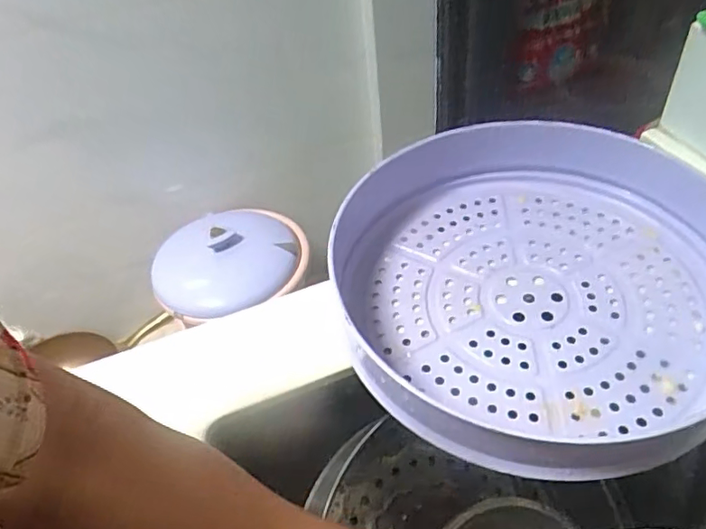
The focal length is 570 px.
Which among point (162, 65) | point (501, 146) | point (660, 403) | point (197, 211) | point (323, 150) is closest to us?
point (660, 403)

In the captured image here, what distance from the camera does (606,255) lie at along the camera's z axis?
498 millimetres

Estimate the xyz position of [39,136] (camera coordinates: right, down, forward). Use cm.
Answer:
(-62.1, -25.3, 114.9)

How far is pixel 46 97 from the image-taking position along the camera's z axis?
1076 mm

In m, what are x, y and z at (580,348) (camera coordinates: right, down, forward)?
(0.174, 0.064, 0.430)

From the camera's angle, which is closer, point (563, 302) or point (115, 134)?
point (563, 302)

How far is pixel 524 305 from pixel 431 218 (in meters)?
0.127

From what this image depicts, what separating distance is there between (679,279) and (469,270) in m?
0.173

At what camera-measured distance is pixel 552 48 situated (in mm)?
1373

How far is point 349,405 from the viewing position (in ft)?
1.558

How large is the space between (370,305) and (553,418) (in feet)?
0.559

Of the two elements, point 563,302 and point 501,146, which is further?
point 501,146

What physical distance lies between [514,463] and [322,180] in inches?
34.34

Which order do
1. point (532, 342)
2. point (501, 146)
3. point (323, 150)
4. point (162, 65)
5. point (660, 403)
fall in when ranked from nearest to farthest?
1. point (660, 403)
2. point (532, 342)
3. point (501, 146)
4. point (162, 65)
5. point (323, 150)

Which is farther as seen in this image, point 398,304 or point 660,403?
point 398,304

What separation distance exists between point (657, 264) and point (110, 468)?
1.449ft

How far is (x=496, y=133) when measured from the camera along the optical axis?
0.536 m

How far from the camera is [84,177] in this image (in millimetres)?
1226

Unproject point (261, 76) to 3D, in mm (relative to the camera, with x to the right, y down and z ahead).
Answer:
(-149, -306, 935)

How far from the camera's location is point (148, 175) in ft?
3.996

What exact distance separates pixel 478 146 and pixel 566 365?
0.227 meters

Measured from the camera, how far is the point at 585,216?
53.2cm

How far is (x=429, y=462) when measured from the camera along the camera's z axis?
0.503 m
